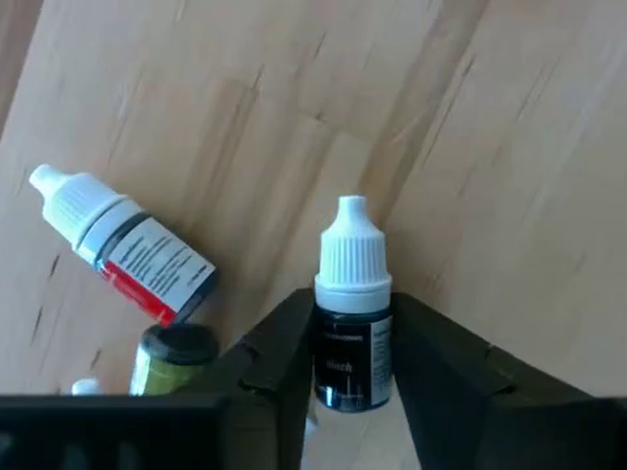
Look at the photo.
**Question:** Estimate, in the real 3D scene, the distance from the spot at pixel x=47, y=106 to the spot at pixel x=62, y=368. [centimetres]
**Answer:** ~6.9 cm

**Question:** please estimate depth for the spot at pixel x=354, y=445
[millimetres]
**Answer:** ~113 mm

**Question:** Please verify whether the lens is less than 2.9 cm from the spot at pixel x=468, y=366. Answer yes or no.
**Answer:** No

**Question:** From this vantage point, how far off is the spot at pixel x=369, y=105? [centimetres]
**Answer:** ~9.9 cm

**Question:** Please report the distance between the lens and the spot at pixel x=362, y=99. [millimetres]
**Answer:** ~99 mm

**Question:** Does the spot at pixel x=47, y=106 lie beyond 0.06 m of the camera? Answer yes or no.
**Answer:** Yes

